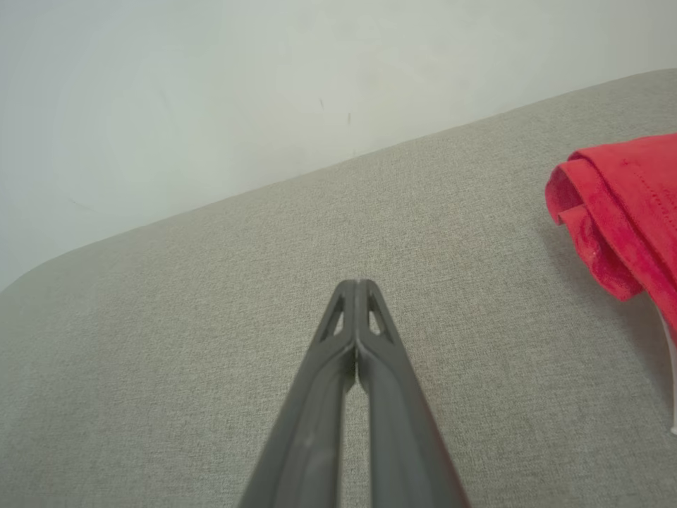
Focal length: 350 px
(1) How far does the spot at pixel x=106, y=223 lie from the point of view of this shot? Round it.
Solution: It's 72 centimetres away.
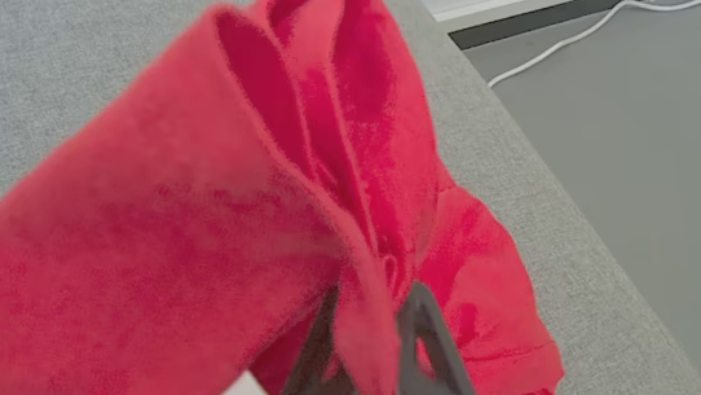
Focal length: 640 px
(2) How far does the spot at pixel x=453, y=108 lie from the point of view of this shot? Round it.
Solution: It's 35 centimetres away.
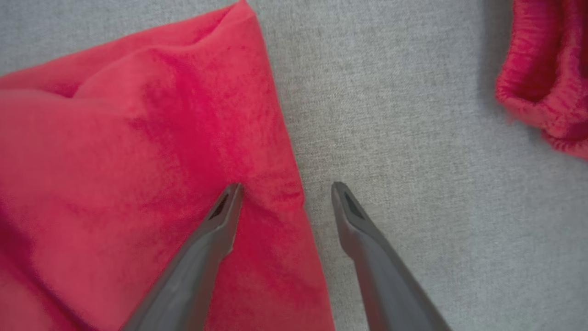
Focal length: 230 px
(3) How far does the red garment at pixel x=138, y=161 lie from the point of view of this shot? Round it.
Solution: It's 9 centimetres away.
